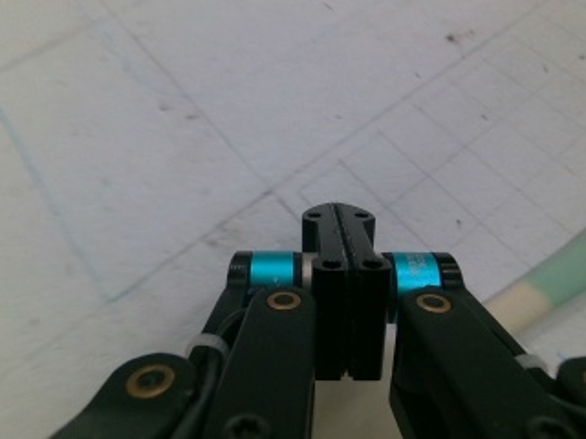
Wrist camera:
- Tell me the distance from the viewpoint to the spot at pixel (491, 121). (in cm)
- 14.8 centimeters from the camera.
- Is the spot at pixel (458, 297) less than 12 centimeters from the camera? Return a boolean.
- true
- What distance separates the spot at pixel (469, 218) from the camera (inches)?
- Maybe 5.2 inches.
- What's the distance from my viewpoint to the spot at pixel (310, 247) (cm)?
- I'd estimate 9.7 centimeters.
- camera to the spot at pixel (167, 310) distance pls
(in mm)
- Its depth is about 123 millimeters.
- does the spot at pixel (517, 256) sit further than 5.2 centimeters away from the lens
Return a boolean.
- true
